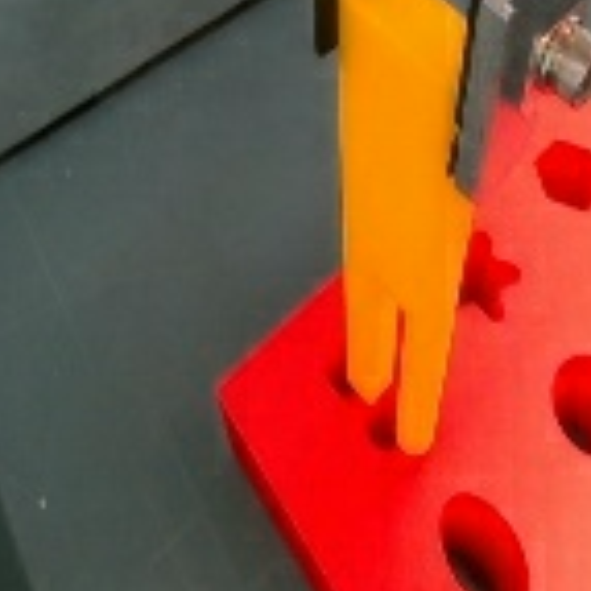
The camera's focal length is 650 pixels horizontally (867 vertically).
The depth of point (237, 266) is 362 mm.
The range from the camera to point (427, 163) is 150 mm.
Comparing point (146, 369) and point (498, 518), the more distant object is point (146, 369).
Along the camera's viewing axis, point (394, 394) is 275 mm out.
